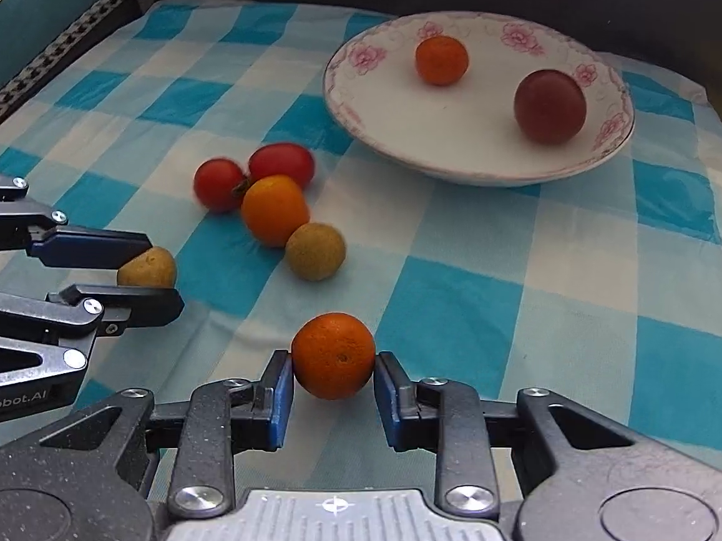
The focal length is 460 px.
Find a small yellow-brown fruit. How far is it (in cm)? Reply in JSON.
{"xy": [316, 248], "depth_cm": 19.6}
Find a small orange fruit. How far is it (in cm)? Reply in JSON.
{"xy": [334, 349], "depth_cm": 13.4}
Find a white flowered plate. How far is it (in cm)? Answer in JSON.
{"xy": [458, 132], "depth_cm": 25.2}
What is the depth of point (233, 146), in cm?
27.9
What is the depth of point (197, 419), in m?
0.081
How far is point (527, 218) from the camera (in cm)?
21.6
